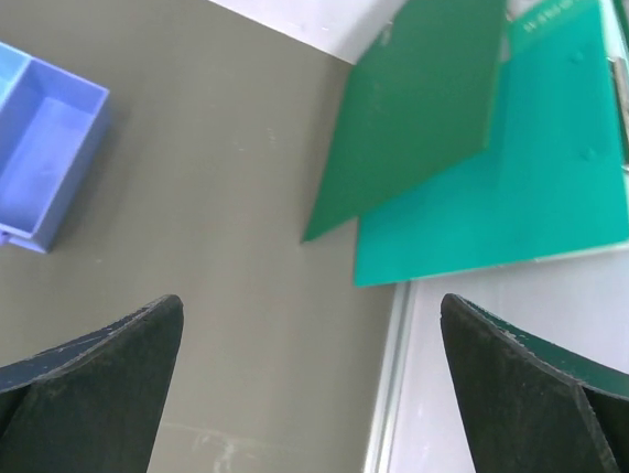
1. Check the photo: how much farther is the spot at pixel (470,286) than the spot at pixel (518,290)?
a) 142 millimetres
b) 72 millimetres
b) 72 millimetres
2. what is distance of the spot at pixel (176,216) to the camera
a) 247 millimetres
b) 502 millimetres
b) 502 millimetres
3. Which one's nearer, the spot at pixel (542,89) or the spot at pixel (466,337)?
a) the spot at pixel (542,89)
b) the spot at pixel (466,337)
b) the spot at pixel (466,337)
4. Quick one: depth of the spot at pixel (166,388)?
a) 133 millimetres
b) 79 millimetres
a) 133 millimetres
5. Find the depth of the spot at pixel (209,401).
a) 466 millimetres
b) 153 millimetres
c) 267 millimetres
a) 466 millimetres
6. How far are the spot at pixel (166,388) and the spot at pixel (470,286) from each other?
a) 266 millimetres
b) 442 millimetres
b) 442 millimetres
7. Estimate, in the real 3D scene, the distance from the spot at pixel (466,337) to the spot at pixel (518,290).
a) 357 millimetres
b) 38 millimetres
c) 80 millimetres
d) 169 millimetres
a) 357 millimetres
